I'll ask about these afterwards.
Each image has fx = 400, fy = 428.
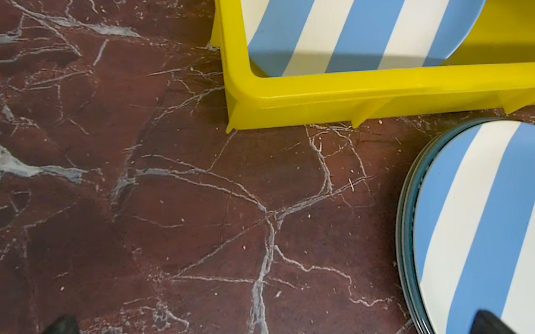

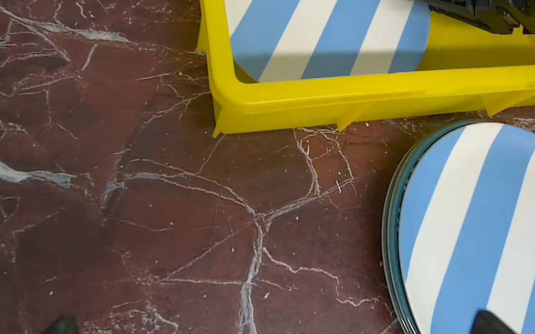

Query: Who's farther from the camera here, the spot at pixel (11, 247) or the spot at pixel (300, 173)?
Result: the spot at pixel (300, 173)
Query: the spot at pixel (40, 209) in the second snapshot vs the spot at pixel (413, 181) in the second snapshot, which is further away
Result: the spot at pixel (413, 181) in the second snapshot
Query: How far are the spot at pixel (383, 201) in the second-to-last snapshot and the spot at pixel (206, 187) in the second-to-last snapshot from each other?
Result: 0.139 m
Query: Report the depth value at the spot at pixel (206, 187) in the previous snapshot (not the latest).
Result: 0.287 m
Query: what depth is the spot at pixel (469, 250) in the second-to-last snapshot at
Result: 0.303 m
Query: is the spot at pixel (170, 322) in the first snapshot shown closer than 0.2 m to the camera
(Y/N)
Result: N
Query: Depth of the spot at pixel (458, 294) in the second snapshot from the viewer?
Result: 0.300 m
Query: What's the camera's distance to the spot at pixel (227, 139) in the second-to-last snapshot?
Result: 0.297 m
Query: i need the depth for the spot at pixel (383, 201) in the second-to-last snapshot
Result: 0.320 m
